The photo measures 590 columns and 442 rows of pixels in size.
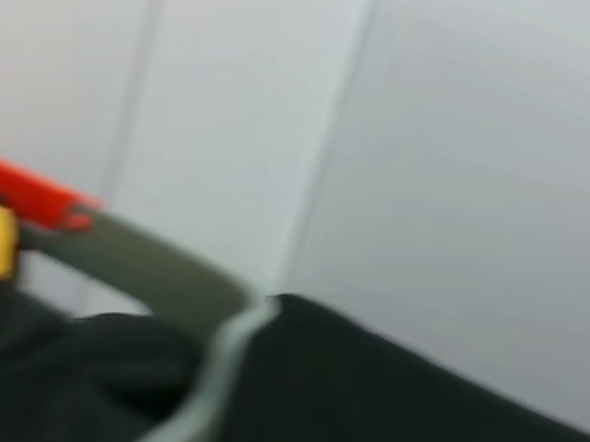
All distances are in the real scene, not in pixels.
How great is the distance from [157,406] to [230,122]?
47.0 cm

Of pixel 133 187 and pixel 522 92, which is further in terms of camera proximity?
pixel 522 92

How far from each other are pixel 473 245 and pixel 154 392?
673 millimetres

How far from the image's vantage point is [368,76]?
3.147 feet

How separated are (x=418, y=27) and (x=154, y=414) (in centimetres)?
68.3

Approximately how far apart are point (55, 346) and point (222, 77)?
0.46m

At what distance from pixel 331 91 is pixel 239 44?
204 millimetres

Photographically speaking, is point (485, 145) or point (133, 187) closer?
point (133, 187)

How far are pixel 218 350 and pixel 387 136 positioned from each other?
2.072ft

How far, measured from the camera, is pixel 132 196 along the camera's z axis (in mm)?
686

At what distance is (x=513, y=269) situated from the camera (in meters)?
0.96

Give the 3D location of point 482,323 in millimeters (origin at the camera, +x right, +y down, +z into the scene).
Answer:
(200, 110, 981)

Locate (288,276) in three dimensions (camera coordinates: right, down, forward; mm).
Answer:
(-7, 62, 1014)

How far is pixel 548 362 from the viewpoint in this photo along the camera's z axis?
974 mm

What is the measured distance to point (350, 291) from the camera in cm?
100.3

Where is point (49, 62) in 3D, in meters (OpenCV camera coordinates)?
(-0.152, -0.098, 0.577)

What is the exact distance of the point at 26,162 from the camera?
0.59 metres

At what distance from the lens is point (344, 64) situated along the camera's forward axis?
3.099 ft

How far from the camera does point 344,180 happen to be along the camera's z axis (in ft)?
3.22

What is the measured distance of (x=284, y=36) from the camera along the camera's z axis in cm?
82.1
